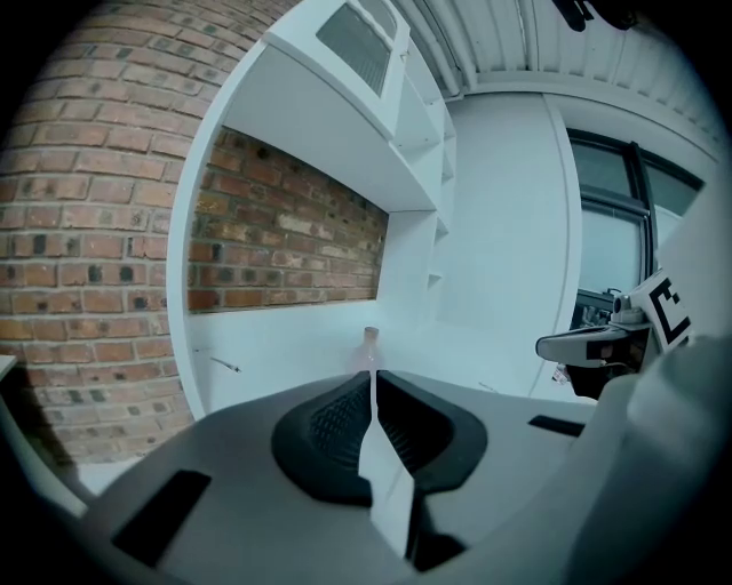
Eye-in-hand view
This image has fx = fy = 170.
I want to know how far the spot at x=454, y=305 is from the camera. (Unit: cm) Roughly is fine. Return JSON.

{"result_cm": 86}

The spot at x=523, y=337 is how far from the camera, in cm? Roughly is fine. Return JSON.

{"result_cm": 66}

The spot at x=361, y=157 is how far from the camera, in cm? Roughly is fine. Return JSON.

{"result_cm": 37}

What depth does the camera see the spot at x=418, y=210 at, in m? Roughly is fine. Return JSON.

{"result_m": 0.67}

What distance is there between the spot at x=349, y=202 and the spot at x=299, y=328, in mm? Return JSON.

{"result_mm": 513}

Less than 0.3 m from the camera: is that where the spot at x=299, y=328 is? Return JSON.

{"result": false}

